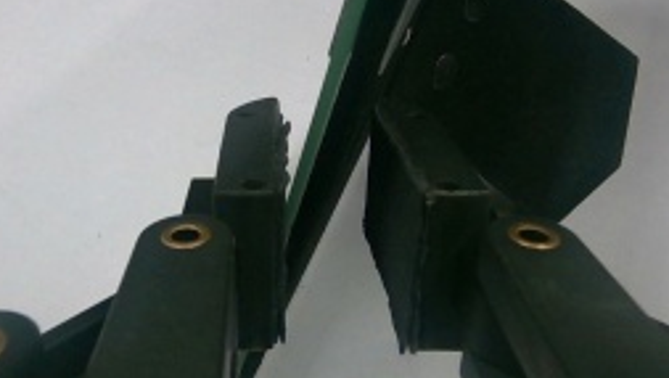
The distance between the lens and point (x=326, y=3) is 31.4 centimetres.
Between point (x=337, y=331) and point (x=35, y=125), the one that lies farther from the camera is point (x=35, y=125).
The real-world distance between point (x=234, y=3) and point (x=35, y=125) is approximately 12.8 centimetres.
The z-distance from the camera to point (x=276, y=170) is 8.7 centimetres.
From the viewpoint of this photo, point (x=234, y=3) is 31.5 centimetres away.
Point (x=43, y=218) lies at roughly 21.3 centimetres from the camera.
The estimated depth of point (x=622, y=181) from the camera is 22.5 centimetres.
